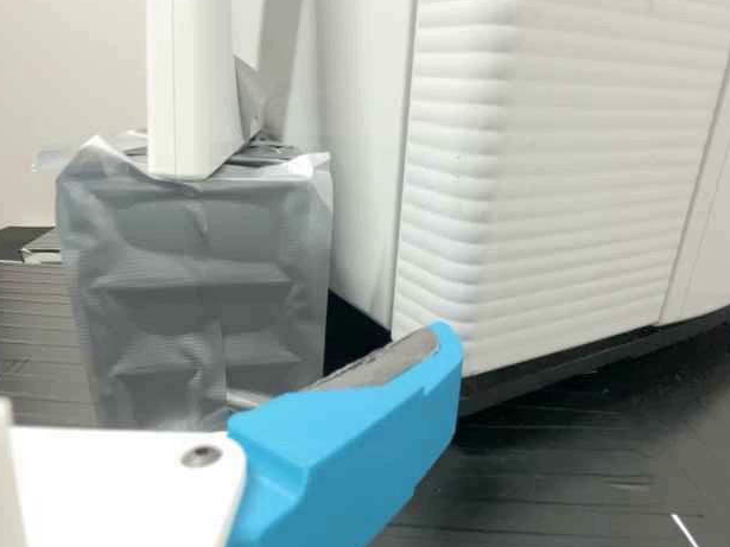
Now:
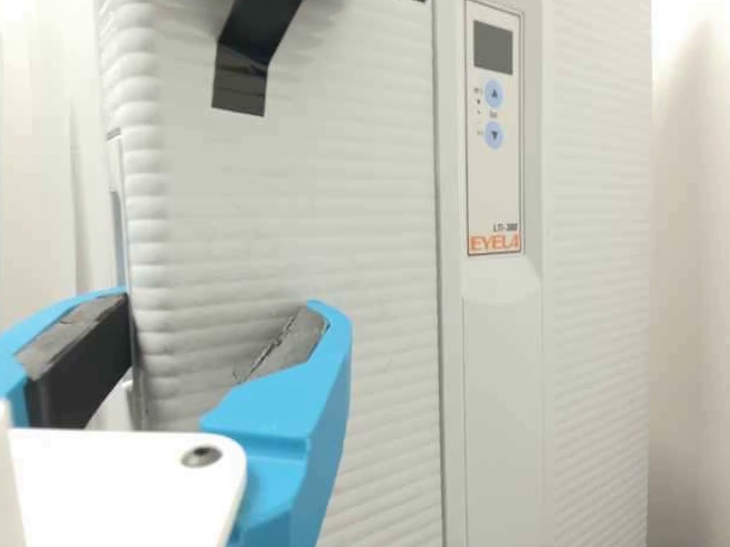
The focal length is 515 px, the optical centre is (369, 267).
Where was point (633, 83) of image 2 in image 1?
out of view
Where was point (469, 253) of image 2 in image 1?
out of view
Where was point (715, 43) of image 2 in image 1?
out of view
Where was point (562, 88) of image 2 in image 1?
out of view
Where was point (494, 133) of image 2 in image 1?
out of view
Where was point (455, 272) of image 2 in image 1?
out of view
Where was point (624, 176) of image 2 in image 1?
out of view
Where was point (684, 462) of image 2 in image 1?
out of view
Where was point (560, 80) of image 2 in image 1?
out of view
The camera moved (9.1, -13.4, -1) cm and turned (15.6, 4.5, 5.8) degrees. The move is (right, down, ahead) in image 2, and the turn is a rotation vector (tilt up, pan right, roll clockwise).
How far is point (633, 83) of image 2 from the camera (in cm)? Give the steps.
Match in image 1: out of view, so can't triangulate
Depth by eye ≈ 26.9 cm
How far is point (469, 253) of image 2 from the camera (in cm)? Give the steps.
Match in image 1: out of view, so can't triangulate
Depth by eye ≈ 21.1 cm
